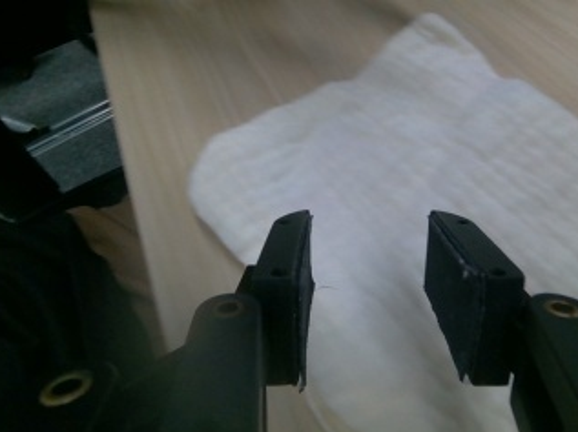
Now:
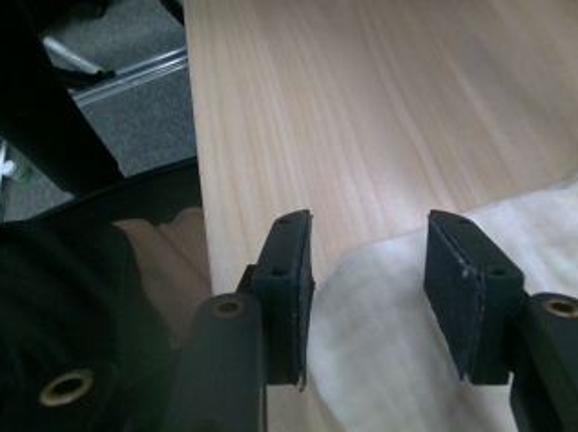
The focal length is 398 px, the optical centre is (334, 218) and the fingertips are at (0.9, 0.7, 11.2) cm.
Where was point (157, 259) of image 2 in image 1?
[102, 230]
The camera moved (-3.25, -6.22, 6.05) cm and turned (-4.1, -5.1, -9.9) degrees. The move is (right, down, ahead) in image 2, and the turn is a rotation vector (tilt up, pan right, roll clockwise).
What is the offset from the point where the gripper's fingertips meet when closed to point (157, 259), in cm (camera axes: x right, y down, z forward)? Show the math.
In image 1: (102, 230)
Lens distortion: small
With the camera's turn undone = (102, 230) rotated by (4.1, 5.1, 9.9) degrees = (150, 166)
Disparity in y = 166 - 259 = -93 px
Pixels from centre = 166 - 218 = -52 px
Depth = (focal length * move down - pixels from centre * move ahead) / disparity = (398 * (-6.22) - (-52) * 6.05) / (-93) = (-2475.56 - (-314.6)) / (-93) = -2160.96 / (-93) = 23.2 cm
Right of the camera = (x - centre x) * depth / focal length = (157 - 334) * 23.2 / 398 = -10.3 cm
Down from the camera = (y - centre y) * depth / focal length = (259 - 218) * 23.2 / 398 = 2.4 cm
Offset = (right, down, depth) - fingertips = (-10.3, 2.4, 23.2) - (0.9, 0.7, 11.2) = (-11.2, 1.7, 12.0) cm
Is that point where the fingertips would close? no
